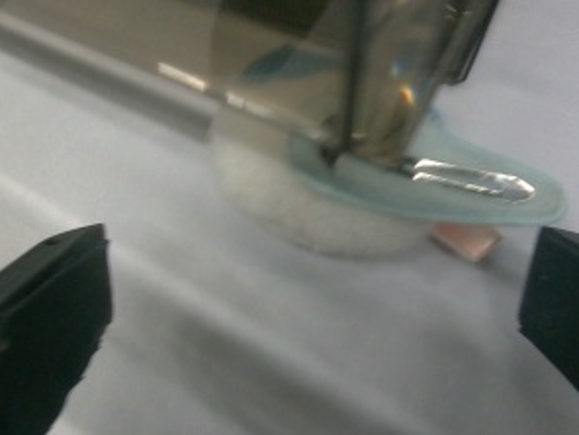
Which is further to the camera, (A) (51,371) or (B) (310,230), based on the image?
(B) (310,230)

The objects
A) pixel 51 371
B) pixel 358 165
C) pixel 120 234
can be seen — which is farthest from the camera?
pixel 120 234

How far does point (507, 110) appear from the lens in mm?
141

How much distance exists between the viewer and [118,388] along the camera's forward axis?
0.353 feet

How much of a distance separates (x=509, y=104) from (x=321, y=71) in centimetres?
7.3

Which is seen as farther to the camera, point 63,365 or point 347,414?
point 347,414

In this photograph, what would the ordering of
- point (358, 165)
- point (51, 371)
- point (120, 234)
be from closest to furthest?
point (51, 371) → point (358, 165) → point (120, 234)

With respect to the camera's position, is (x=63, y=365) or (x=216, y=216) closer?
(x=63, y=365)

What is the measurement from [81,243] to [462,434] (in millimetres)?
94

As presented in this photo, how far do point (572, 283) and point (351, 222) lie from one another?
4.4cm

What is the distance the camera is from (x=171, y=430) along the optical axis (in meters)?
0.103

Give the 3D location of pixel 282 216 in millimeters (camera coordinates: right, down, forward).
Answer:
(-2, 0, 103)

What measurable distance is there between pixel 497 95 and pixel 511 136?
17 mm

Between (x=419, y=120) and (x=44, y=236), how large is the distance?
0.115 meters

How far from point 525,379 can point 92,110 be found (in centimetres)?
15.6

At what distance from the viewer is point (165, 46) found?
0.533 ft

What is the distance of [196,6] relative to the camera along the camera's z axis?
0.561 feet

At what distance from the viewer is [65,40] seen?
167 millimetres

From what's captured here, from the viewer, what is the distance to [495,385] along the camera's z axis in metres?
0.105

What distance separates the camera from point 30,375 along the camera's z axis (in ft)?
0.198

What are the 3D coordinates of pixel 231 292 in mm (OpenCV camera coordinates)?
(-16, 21, 118)

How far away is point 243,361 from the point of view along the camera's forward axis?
0.110 metres

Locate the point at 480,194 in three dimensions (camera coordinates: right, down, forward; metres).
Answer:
(0.045, -0.005, 0.102)
